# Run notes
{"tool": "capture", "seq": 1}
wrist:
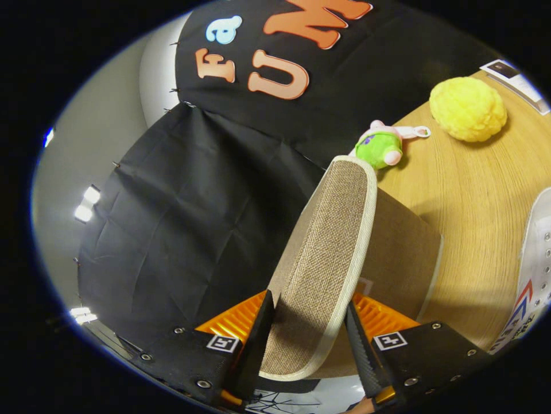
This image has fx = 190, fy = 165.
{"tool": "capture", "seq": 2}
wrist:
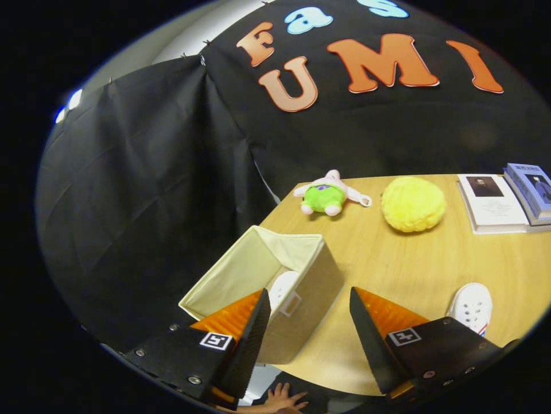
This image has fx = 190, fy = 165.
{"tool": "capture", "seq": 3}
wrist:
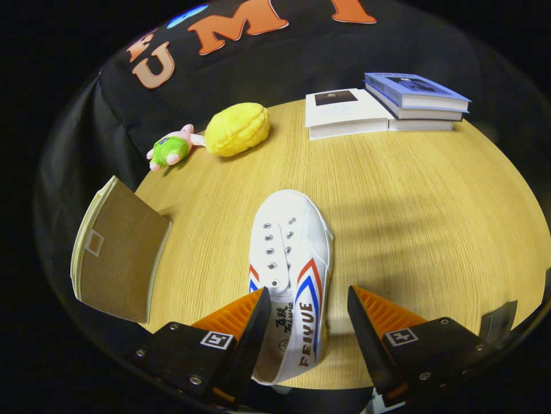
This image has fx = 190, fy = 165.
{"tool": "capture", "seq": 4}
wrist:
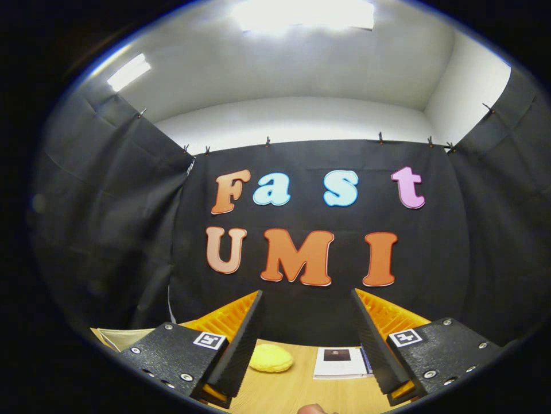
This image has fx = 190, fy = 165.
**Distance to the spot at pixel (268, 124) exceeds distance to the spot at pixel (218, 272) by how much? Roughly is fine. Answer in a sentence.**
The additional distance from the camera to the spot at pixel (268, 124), beyond the spot at pixel (218, 272), is 1.28 m.

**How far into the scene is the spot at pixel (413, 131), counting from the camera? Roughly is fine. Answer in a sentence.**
The camera is separated from the spot at pixel (413, 131) by 1.93 m.

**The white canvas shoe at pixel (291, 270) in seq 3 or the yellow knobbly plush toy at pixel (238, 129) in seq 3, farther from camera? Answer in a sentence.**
Checking the white canvas shoe at pixel (291, 270) in seq 3 against the yellow knobbly plush toy at pixel (238, 129) in seq 3, the farther from the camera turns out to be the yellow knobbly plush toy.

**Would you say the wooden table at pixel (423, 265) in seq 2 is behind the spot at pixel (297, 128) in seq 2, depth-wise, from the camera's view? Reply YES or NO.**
NO

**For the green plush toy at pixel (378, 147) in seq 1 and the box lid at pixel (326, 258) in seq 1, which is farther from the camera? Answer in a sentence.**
For the green plush toy at pixel (378, 147) in seq 1 versus the box lid at pixel (326, 258) in seq 1, the deeper object is the green plush toy.

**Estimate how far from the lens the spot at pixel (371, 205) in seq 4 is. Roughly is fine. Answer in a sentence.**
From where the picture was taken, the spot at pixel (371, 205) in seq 4 is about 0.91 m away.

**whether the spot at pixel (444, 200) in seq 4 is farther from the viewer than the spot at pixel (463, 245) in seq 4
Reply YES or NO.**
YES

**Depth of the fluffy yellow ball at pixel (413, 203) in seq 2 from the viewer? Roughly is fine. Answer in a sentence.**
The fluffy yellow ball at pixel (413, 203) in seq 2 has a depth from the camera of 0.33 m.

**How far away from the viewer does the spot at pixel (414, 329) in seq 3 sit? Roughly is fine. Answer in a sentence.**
From the lens, the spot at pixel (414, 329) in seq 3 is about 0.05 m away.

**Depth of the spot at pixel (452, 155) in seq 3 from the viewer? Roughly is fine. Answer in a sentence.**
The estimated depth of the spot at pixel (452, 155) in seq 3 from the camera is 0.21 m.

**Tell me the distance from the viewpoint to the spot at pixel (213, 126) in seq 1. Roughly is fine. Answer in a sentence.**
Relative to the camera, the spot at pixel (213, 126) in seq 1 sits at a depth of 1.12 m.

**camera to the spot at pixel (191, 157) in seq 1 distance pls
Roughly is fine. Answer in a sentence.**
The estimated depth of the spot at pixel (191, 157) in seq 1 from the camera is 1.06 m.

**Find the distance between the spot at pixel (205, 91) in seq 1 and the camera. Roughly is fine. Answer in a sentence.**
The range from the camera to the spot at pixel (205, 91) in seq 1 is 0.95 m.

